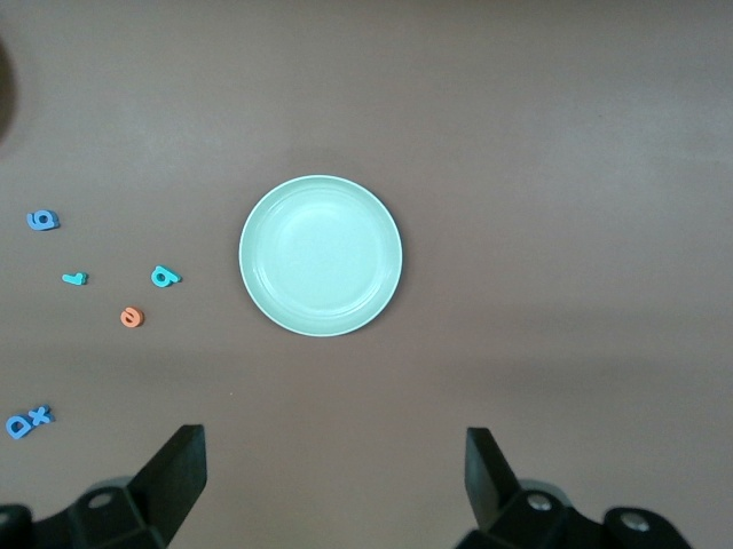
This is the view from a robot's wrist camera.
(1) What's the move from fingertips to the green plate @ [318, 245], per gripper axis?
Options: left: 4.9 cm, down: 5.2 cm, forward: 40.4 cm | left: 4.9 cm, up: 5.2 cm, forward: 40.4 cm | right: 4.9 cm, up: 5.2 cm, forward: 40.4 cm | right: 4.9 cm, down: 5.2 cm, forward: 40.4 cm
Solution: left: 4.9 cm, up: 5.2 cm, forward: 40.4 cm
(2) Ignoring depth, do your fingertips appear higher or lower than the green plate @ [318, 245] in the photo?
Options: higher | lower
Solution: lower
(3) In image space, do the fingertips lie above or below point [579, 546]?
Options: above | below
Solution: above
